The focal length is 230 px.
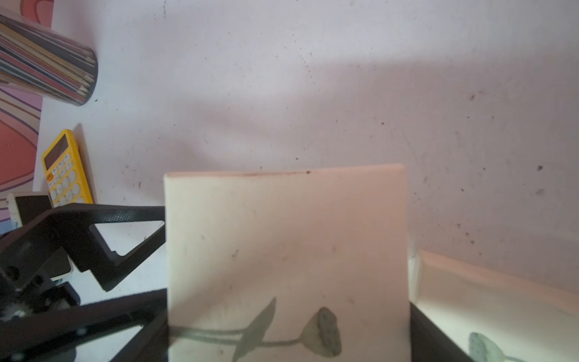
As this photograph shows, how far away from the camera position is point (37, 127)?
449mm

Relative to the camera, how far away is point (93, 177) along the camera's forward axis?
331 millimetres

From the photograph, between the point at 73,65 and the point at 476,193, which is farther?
the point at 73,65

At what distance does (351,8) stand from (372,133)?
9.8cm

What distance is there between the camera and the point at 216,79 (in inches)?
9.44

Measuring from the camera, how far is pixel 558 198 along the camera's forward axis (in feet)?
0.427

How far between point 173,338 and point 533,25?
0.795 feet

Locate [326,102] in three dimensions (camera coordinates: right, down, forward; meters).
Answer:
(0.030, -0.061, 0.190)

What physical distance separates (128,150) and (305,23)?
258mm

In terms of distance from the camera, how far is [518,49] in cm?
14.1

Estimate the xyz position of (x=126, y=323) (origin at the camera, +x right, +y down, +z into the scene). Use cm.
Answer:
(-7.0, 5.7, 10.0)

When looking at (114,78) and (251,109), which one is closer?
(251,109)

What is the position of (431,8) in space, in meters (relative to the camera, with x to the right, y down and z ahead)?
(0.101, -0.114, 0.162)

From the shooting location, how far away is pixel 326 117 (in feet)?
0.621

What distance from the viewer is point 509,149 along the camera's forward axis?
14.0 centimetres

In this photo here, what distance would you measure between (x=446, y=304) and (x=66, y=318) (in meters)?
0.180

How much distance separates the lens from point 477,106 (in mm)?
148

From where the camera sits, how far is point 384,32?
174 mm

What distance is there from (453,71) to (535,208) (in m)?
0.093

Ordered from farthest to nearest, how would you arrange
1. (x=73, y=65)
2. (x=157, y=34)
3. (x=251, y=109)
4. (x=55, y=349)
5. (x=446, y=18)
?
(x=73, y=65) > (x=157, y=34) > (x=251, y=109) > (x=446, y=18) > (x=55, y=349)

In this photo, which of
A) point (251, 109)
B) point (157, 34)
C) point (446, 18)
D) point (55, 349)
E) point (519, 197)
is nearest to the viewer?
point (55, 349)

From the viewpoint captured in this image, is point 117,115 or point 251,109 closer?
point 251,109

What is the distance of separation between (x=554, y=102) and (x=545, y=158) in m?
0.031
